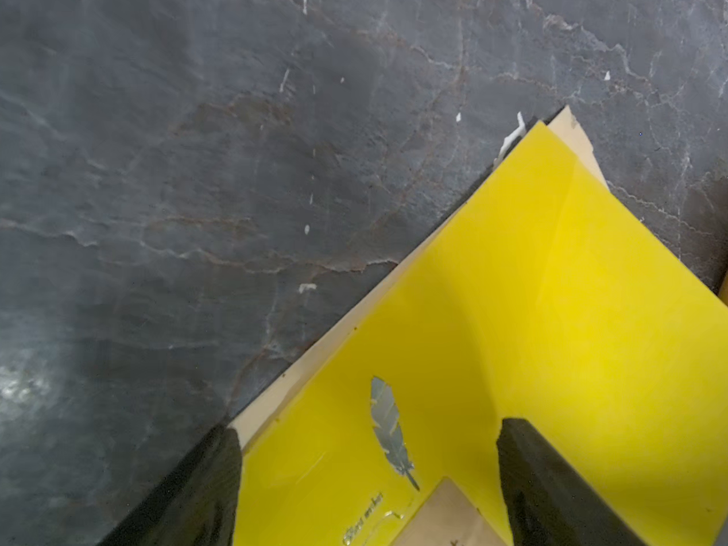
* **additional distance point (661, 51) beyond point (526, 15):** 30 mm
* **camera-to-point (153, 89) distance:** 79 mm
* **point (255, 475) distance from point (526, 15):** 147 mm
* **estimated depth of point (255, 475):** 100 mm
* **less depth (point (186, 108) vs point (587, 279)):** point (186, 108)
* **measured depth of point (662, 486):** 126 mm
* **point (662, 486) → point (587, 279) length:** 63 mm
